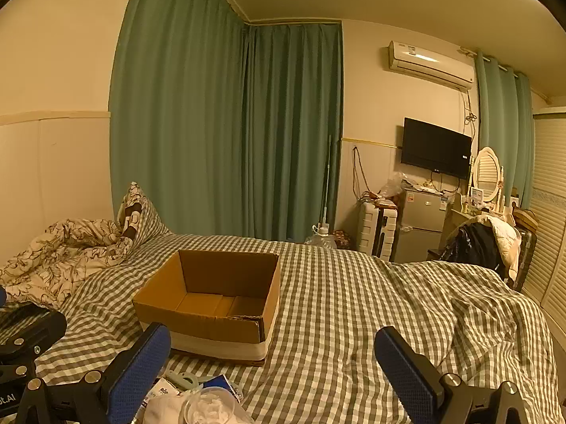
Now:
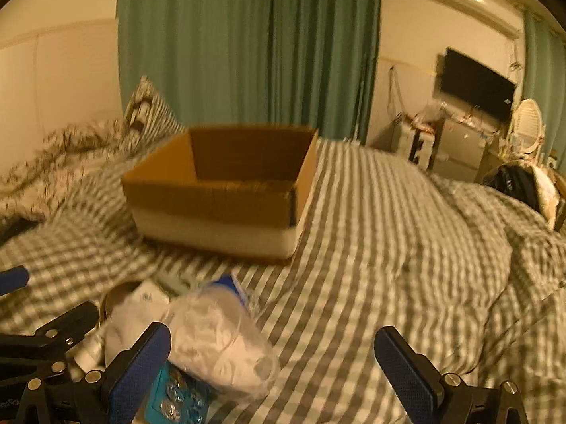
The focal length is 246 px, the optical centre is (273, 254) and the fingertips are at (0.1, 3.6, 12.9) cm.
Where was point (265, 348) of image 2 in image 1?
[249, 422]
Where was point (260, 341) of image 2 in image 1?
[246, 417]
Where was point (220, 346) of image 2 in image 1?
[221, 421]
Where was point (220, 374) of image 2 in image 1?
out of view
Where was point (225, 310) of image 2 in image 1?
[223, 400]
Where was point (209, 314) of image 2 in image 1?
[213, 403]
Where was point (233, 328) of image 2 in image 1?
[229, 411]
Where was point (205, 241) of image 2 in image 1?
[200, 350]
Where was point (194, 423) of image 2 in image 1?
out of view
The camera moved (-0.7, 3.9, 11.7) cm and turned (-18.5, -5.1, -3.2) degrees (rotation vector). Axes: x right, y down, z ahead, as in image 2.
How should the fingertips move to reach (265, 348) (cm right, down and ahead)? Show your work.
In image 1: (249, 422)
Lens distortion: too large to triangulate
Depth by eye ≈ 18.6 cm
Right of the camera ≈ -0.6 cm
Down from the camera ≈ 7.4 cm
From the fingertips = (right, down, depth) - fingertips = (-0.6, 7.4, 18.6) - (0.1, 3.6, 12.9) = (-0.7, 3.8, 5.7) cm
Between the fingers? no
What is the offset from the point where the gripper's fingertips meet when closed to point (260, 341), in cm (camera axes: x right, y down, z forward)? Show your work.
In image 1: (246, 417)
Lens distortion: too large to triangulate
Depth by eye ≈ 18.4 cm
Right of the camera ≈ -1.0 cm
Down from the camera ≈ 6.7 cm
From the fingertips = (right, down, depth) - fingertips = (-1.0, 6.7, 18.4) - (0.1, 3.6, 12.9) = (-1.1, 3.1, 5.5) cm
Between the fingers? no
